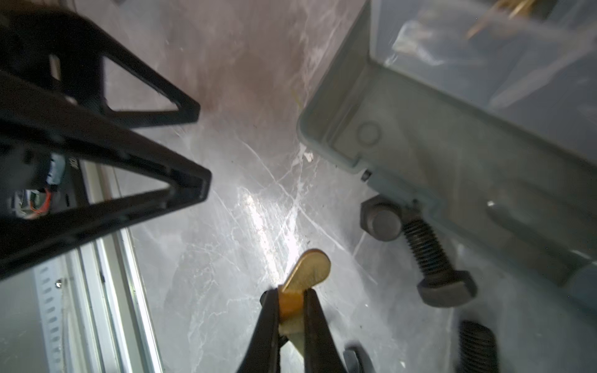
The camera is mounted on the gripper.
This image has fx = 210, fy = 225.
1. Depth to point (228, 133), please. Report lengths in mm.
About 177 millimetres.
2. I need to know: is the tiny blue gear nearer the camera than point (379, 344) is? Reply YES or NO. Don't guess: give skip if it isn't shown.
skip
